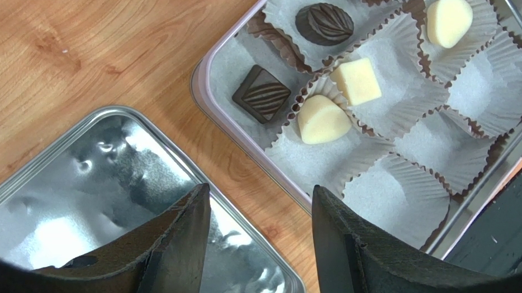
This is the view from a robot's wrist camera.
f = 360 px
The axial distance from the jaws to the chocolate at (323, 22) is 4.6 inches.
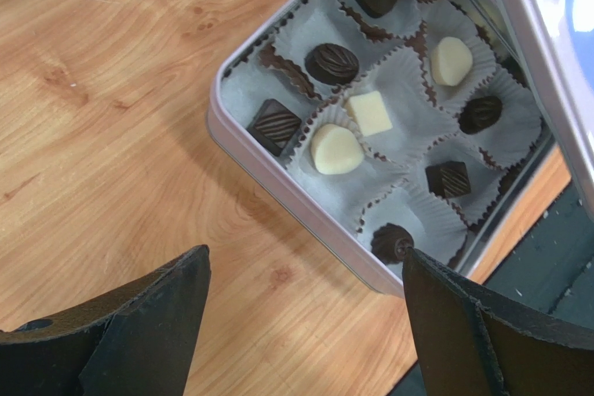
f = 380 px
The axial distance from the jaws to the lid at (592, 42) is 2.4 inches.
